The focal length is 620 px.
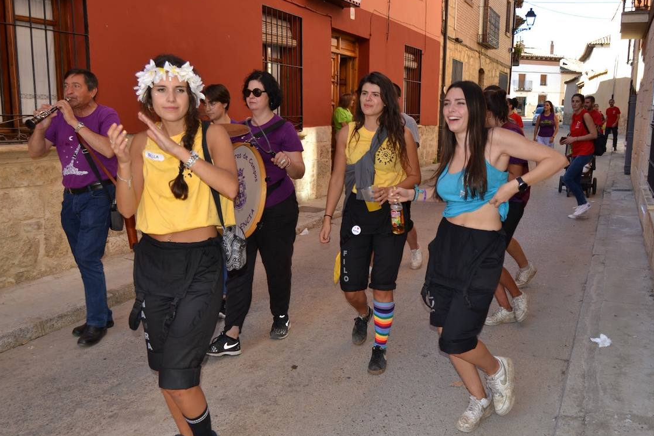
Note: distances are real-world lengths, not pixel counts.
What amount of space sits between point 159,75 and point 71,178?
2.15 metres

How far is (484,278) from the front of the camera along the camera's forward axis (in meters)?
3.13

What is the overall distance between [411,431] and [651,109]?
6817 mm

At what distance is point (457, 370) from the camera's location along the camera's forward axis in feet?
10.7

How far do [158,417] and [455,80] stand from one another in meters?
16.7

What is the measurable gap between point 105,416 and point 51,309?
1874 millimetres

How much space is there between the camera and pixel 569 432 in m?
3.11

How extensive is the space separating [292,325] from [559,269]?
3180 millimetres

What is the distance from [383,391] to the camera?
3790 mm

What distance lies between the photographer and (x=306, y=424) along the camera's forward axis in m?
3.40

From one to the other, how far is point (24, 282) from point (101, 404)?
2596 mm

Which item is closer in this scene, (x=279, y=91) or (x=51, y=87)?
(x=279, y=91)

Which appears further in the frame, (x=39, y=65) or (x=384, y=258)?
(x=39, y=65)

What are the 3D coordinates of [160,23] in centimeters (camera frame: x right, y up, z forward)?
(-188, 222, 713)

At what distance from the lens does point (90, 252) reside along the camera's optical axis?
4577 millimetres

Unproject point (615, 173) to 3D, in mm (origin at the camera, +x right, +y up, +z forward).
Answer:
(7062, 1088, 14980)

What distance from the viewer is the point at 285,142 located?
173 inches

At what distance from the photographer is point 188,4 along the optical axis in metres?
7.54

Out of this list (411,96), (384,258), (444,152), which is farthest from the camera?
(411,96)

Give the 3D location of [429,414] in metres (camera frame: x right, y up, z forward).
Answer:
(0.58, -1.11, 3.50)

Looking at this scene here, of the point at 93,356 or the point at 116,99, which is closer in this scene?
the point at 93,356

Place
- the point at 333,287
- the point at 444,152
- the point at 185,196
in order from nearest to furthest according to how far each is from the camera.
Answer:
the point at 185,196, the point at 444,152, the point at 333,287

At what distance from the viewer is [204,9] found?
782 centimetres
